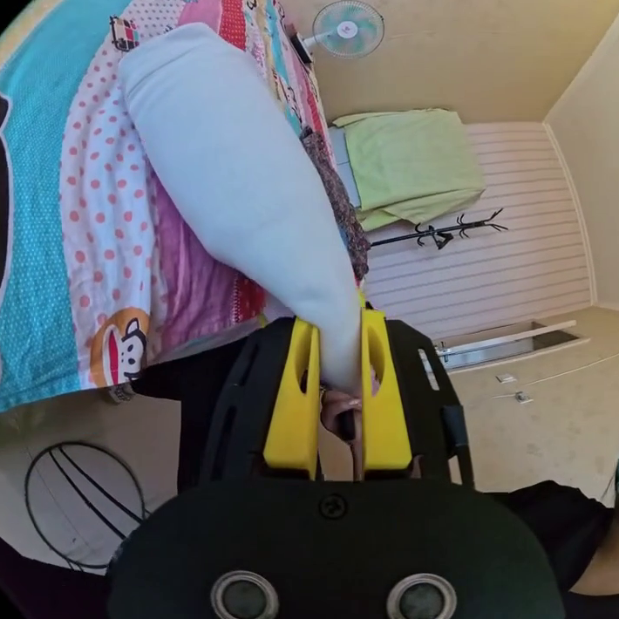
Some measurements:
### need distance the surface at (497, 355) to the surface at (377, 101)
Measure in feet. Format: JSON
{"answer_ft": 7.3}

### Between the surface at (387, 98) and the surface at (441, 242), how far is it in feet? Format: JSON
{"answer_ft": 4.4}

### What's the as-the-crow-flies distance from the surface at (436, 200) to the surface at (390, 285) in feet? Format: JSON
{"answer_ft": 2.8}

